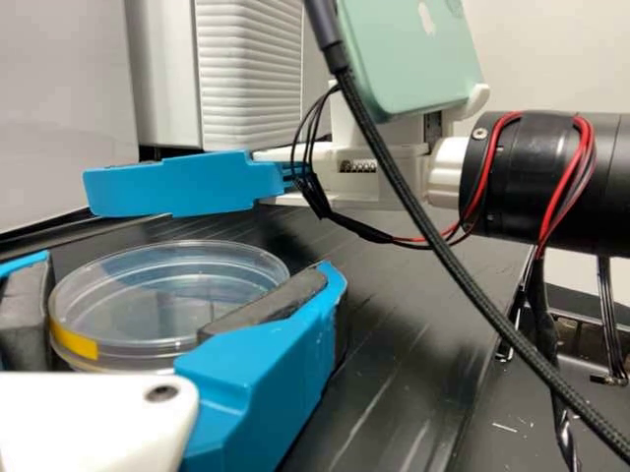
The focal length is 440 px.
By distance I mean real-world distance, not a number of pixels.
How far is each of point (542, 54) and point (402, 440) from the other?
0.567m

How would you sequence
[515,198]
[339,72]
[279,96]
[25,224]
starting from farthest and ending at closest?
[279,96] > [25,224] > [515,198] > [339,72]

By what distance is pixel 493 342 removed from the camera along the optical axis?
183 millimetres

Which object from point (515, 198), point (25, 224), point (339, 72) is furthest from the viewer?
point (25, 224)

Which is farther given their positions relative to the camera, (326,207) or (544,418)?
(544,418)

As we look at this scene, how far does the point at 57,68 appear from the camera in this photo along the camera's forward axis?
291 millimetres

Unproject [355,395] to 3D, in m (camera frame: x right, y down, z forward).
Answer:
(0.015, 0.054, 0.147)

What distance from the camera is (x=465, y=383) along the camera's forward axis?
0.155m

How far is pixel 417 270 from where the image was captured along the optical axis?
0.835ft

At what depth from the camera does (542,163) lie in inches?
6.41

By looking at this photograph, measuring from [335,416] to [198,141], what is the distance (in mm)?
301

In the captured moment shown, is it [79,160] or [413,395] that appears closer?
[413,395]

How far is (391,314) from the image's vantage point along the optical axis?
20.2 centimetres

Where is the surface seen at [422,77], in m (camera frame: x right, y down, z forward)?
(0.042, -0.058, 0.167)

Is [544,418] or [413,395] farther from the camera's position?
[544,418]

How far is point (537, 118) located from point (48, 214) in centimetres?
29.5

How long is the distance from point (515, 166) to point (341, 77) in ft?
0.275

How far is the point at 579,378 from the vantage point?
40.1cm

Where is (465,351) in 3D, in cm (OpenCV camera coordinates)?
(6.0, 4.7, 17.5)

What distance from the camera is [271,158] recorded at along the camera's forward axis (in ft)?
0.774

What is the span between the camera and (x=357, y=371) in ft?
0.524

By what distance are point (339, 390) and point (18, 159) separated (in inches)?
9.87

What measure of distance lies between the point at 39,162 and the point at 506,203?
0.921 feet
